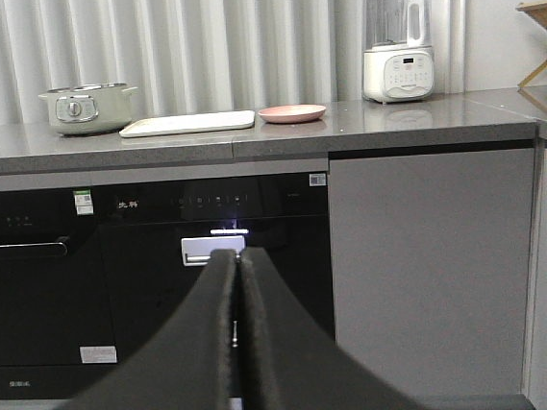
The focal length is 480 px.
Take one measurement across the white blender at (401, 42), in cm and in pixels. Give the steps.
Physical size ≈ 23.2 cm
Endpoints: (363, 42), (430, 42)
Size in the image = 430 - 363 = 67 px
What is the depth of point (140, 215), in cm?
118.1
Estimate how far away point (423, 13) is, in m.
1.461
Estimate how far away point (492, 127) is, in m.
1.074
